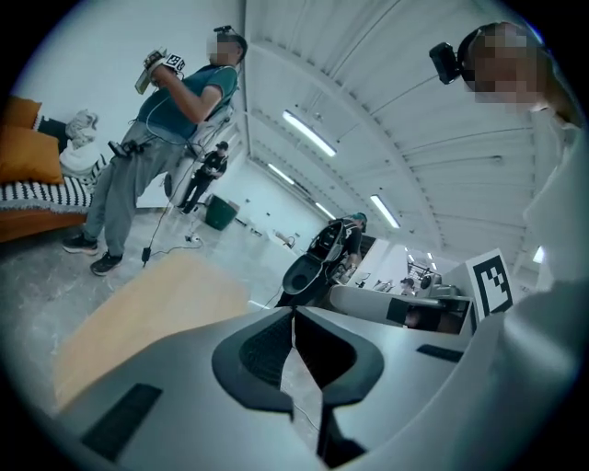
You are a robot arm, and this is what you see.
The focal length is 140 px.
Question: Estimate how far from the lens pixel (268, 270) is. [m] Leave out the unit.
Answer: 2.79

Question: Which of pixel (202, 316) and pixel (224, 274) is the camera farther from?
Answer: pixel (224, 274)

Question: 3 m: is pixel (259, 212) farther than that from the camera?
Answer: Yes

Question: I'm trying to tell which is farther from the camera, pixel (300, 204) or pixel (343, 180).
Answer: pixel (300, 204)

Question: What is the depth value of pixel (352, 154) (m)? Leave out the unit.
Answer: 2.44

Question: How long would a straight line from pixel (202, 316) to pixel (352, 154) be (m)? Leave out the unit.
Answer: 3.22

